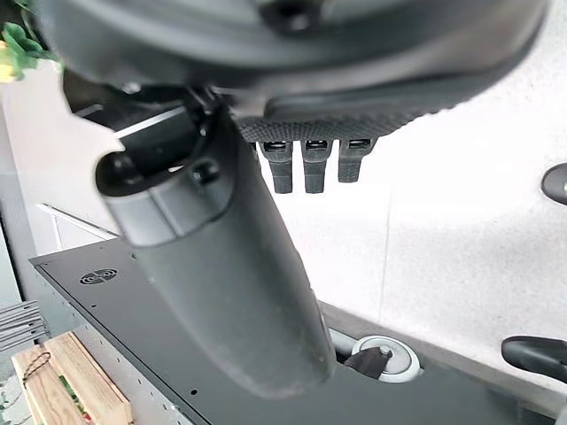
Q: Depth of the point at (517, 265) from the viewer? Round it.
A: Roughly 0.46 meters.
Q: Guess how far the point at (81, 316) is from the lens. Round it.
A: Roughly 0.71 meters.
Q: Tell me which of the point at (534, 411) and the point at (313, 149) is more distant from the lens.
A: The point at (534, 411), by depth.
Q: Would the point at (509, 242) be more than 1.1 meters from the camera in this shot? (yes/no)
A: no
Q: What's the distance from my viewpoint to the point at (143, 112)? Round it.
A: Roughly 0.05 meters.
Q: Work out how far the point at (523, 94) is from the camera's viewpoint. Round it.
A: Around 0.40 meters.
